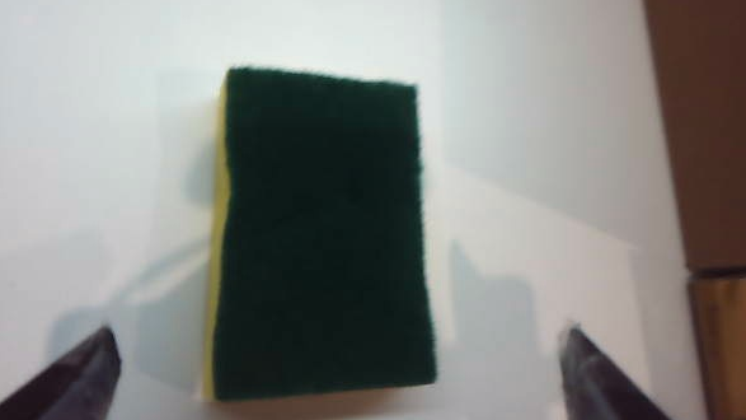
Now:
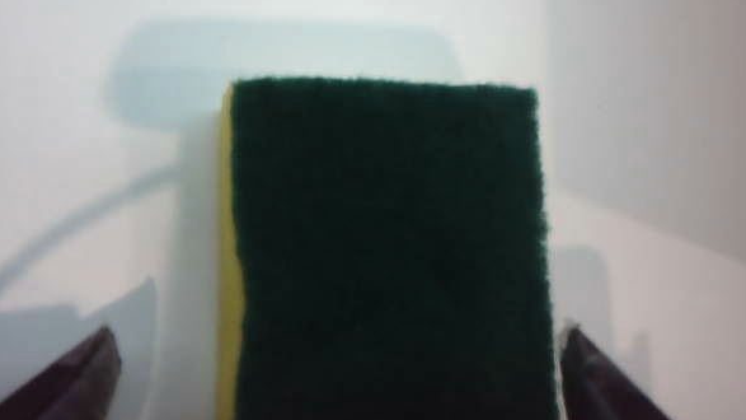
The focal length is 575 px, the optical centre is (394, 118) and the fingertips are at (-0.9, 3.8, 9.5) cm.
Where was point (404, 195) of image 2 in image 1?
[328, 141]
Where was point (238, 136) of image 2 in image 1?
[230, 98]
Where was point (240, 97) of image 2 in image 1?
[232, 76]
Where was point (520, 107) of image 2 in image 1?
[406, 95]
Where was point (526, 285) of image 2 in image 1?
[407, 203]
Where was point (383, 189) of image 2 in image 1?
[315, 136]
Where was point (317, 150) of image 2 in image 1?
[274, 109]
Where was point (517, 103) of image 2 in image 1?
[405, 93]
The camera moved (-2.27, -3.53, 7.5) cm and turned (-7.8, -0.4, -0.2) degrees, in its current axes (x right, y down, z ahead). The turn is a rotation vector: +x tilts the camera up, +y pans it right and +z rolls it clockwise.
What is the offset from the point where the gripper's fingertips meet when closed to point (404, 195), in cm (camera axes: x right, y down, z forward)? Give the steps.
In image 1: (328, 141)
Lens distortion: small
Without the rotation = (328, 141) rotated by (7.8, 0.4, 0.2) degrees = (332, 62)
Parallax in y = 62 - 195 = -133 px
Pixels from centre = 62 - 118 = -56 px
Depth = (focal length · move down - pixels from centre · move ahead) / parallax = (575 · (-3.53) - (-56) · 7.5) / (-133) = (-2029.75 - (-420)) / (-133) = -1609.75 / (-133) = 12.1 cm
Right of the camera = (x - centre x) · depth / focal length = (404 - 394) · 12.1 / 575 = 0.2 cm
Down from the camera = (y - centre y) · depth / focal length = (195 - 118) · 12.1 / 575 = 1.6 cm
From the fingertips = (right, down, depth) - fingertips = (0.2, 1.6, 12.1) - (-0.9, 3.8, 9.5) = (1.1, -2.2, 2.6) cm
Between the fingers? no
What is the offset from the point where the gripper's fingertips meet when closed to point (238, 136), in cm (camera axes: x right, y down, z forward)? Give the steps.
In image 1: (230, 98)
Lens distortion: small
Without the rotation = (230, 98) rotated by (7.8, 0.4, 0.2) degrees = (232, 18)
Parallax in y = 18 - 136 = -118 px
Pixels from centre = 18 - 118 = -100 px
Depth = (focal length · move down - pixels from centre · move ahead) / parallax = (575 · (-3.53) - (-100) · 7.5) / (-118) = (-2029.75 - (-750)) / (-118) = -1279.75 / (-118) = 10.8 cm
Right of the camera = (x - centre x) · depth / focal length = (238 - 394) · 10.8 / 575 = -2.9 cm
Down from the camera = (y - centre y) · depth / focal length = (136 - 118) · 10.8 / 575 = 0.3 cm
From the fingertips = (right, down, depth) - fingertips = (-2.9, 0.3, 10.8) - (-0.9, 3.8, 9.5) = (-2.0, -3.5, 1.3) cm
Between the fingers? no
